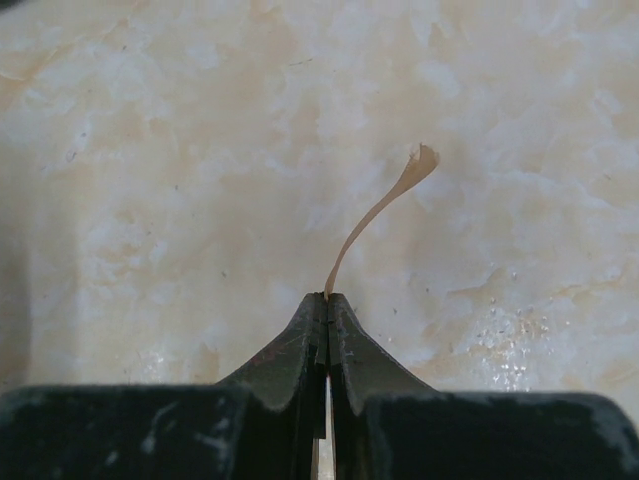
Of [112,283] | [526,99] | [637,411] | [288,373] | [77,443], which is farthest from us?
[112,283]

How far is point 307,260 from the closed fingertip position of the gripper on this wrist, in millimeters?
68

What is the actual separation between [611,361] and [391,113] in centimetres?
15.4

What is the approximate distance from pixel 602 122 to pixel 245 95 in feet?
0.592

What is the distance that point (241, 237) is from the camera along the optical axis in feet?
0.732

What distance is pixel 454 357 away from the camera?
0.645ft

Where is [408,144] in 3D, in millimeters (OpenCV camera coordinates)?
(45, -48, 215)

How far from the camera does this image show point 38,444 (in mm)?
32

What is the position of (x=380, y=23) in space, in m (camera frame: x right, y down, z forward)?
(0.033, -0.114, 0.227)

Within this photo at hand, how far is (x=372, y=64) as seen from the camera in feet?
0.736

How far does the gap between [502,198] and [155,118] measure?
18.8 cm

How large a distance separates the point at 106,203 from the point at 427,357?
187 millimetres

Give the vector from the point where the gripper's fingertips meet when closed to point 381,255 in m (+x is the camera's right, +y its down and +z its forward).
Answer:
(0.028, -0.014, 0.060)

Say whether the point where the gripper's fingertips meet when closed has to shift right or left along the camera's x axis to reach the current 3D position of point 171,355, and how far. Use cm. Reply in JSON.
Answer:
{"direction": "left", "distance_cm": 7.8}

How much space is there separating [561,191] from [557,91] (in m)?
0.050

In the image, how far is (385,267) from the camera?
0.208 metres

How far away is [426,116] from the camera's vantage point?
0.215m

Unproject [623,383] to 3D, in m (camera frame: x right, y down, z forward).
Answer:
(0.134, 0.063, 0.182)

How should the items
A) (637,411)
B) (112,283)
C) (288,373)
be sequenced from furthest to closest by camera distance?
1. (112,283)
2. (637,411)
3. (288,373)

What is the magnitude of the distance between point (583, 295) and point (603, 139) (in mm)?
75

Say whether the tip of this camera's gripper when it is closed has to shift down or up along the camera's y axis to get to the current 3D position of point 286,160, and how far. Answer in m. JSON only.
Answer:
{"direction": "up", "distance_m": 0.062}

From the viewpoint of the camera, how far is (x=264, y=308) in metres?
0.216

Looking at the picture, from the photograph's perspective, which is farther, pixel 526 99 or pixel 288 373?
pixel 526 99

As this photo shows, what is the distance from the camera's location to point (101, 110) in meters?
0.248

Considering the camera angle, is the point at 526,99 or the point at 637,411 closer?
the point at 637,411

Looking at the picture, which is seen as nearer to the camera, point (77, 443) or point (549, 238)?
point (77, 443)

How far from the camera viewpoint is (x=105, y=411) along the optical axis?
33mm
